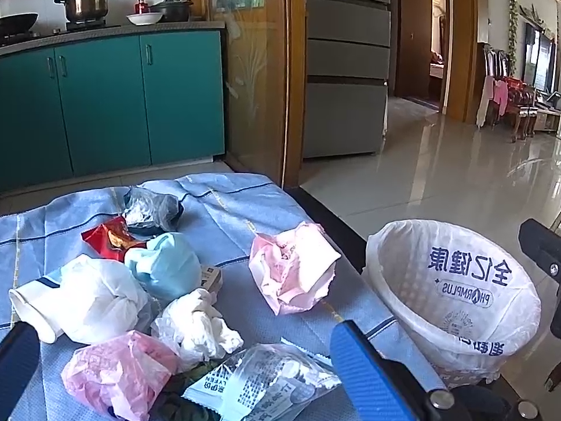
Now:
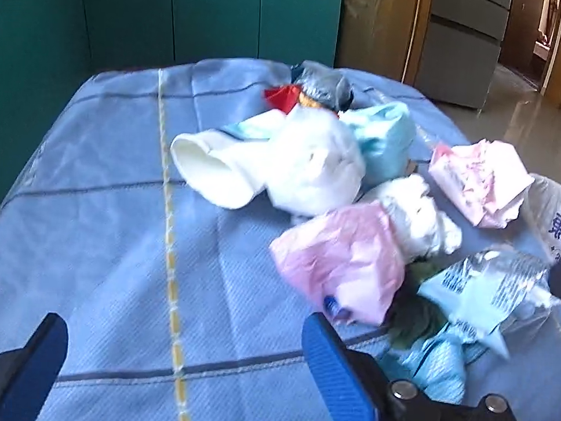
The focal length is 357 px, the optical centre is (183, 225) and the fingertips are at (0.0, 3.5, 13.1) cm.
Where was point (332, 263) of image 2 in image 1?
[96, 385]
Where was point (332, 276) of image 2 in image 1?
[103, 393]
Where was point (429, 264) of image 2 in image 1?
[206, 367]
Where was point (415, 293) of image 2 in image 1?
[181, 396]
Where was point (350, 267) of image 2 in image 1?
[107, 387]
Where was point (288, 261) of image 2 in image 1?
[67, 385]
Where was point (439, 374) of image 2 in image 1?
out of view
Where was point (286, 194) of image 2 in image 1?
[74, 332]
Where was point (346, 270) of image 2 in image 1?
[107, 389]
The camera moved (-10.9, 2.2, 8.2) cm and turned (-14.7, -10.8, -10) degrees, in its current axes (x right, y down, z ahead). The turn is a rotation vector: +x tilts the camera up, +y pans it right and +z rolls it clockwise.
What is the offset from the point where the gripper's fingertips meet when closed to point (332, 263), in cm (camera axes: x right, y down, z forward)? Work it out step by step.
Match in image 1: (96, 385)
Lens distortion: too large to triangulate
Depth: about 17.6 cm
Right of the camera: about 7.9 cm
Down from the camera: about 2.0 cm
Offset = (right, down, depth) - fingertips = (7.9, 2.0, 17.6) - (0.0, 3.5, 13.1) = (7.9, -1.5, 4.5) cm
Between the fingers? no
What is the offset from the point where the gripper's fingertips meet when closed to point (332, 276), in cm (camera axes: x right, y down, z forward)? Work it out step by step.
Match in image 1: (103, 393)
Lens distortion: too large to triangulate
Depth: about 18.2 cm
Right of the camera: about 8.2 cm
Down from the camera: about 2.8 cm
Offset = (right, down, depth) - fingertips = (8.2, 2.8, 18.2) - (0.0, 3.5, 13.1) = (8.2, -0.7, 5.1) cm
Between the fingers? no
